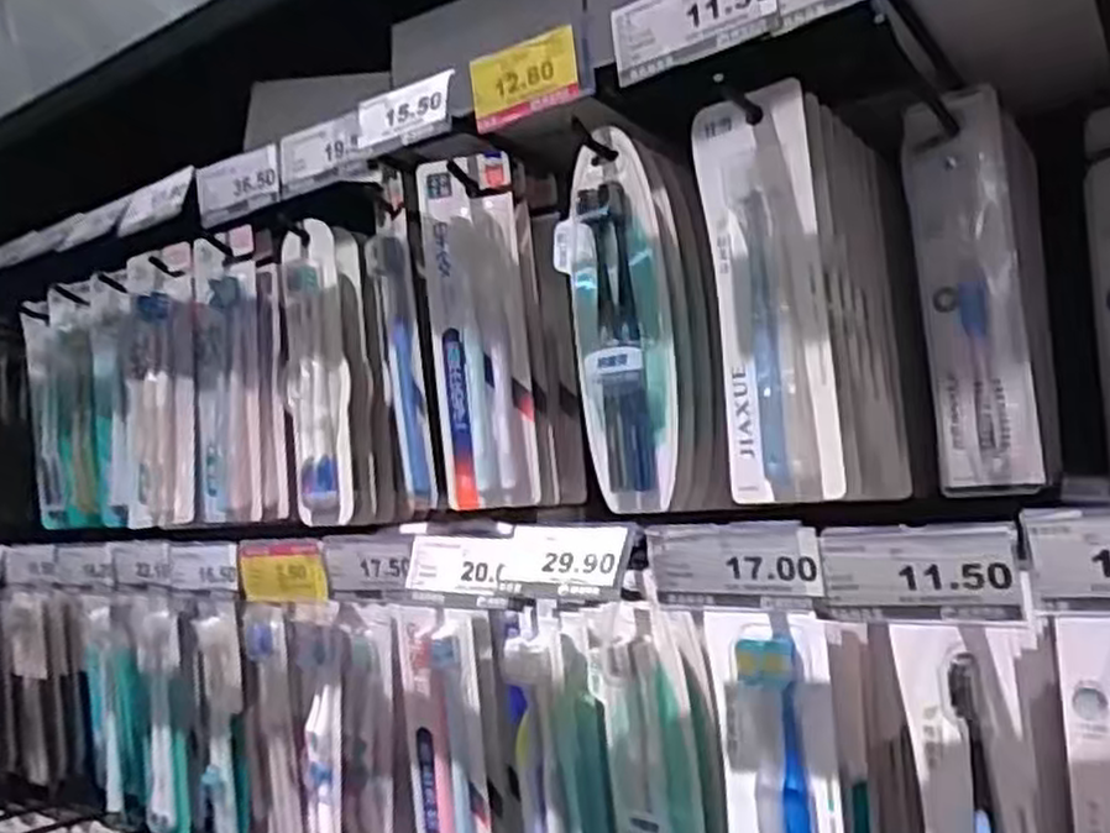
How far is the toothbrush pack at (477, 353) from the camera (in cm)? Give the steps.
Endpoints: (461, 156), (499, 506)
True span ≈ 23.6 cm
Span in pixels = sqrt((499 - 461)^2 + (506 - 156)^2) = 352 px
Focal length ≈ 930 px
Depth = focal length * true span / span in pixels = 930 * 23.6 / 352 = 62.4 cm
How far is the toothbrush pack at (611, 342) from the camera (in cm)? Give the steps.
Endpoints: (593, 132), (650, 514)
True span ≈ 23.7 cm
Span in pixels = sqrt((650 - 593)^2 + (514 - 132)^2) = 386 px
Depth = focal length * true span / span in pixels = 930 * 23.7 / 386 = 57.1 cm
